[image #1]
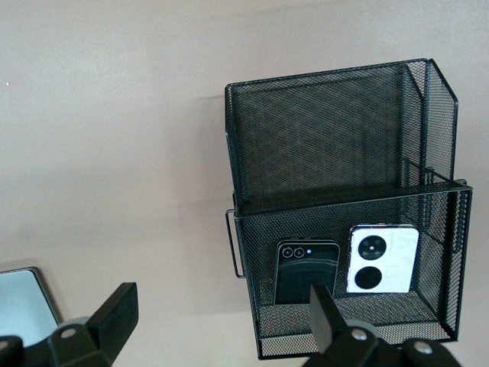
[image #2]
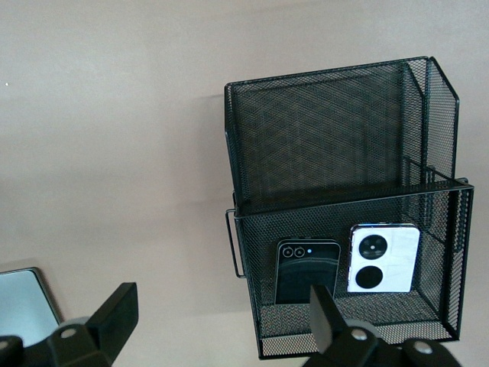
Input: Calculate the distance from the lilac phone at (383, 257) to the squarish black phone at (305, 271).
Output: 9.0 centimetres
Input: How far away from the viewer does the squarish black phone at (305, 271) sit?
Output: 34.0 centimetres
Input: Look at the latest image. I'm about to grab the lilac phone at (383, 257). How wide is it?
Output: 7.6 centimetres
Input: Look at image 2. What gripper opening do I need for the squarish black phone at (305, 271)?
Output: 7.0 centimetres
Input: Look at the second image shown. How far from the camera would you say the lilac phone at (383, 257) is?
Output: 33.7 centimetres
